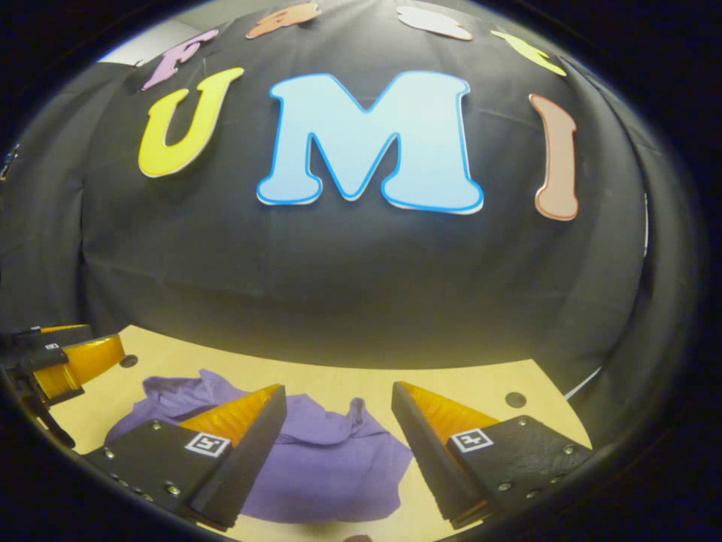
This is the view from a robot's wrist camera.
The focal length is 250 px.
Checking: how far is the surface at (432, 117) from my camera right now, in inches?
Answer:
That's 11 inches.
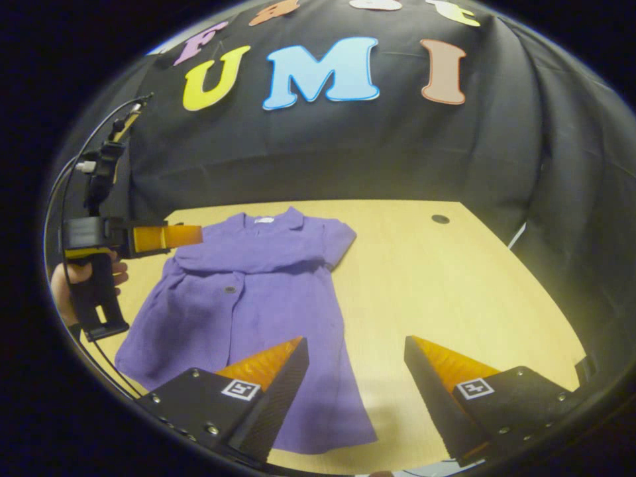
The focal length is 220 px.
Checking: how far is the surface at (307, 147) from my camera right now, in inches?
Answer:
That's 22 inches.
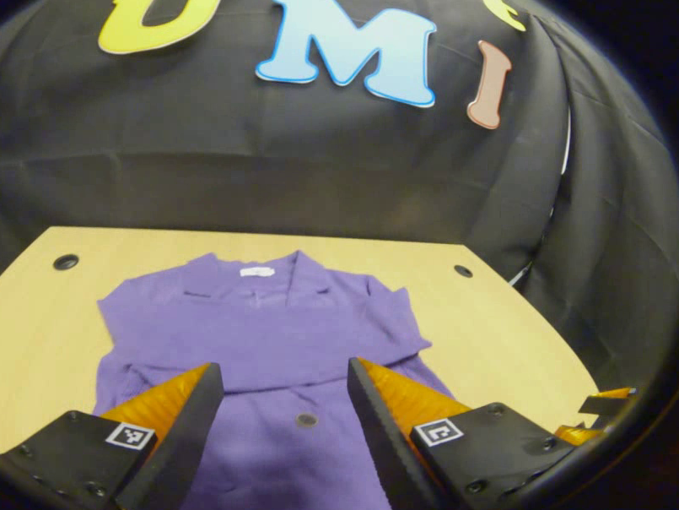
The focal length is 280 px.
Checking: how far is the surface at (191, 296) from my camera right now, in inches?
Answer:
That's 13 inches.
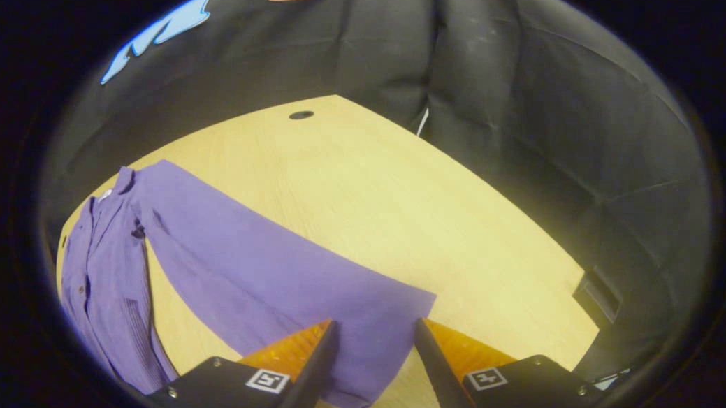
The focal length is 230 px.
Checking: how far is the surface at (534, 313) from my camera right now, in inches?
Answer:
That's 5 inches.
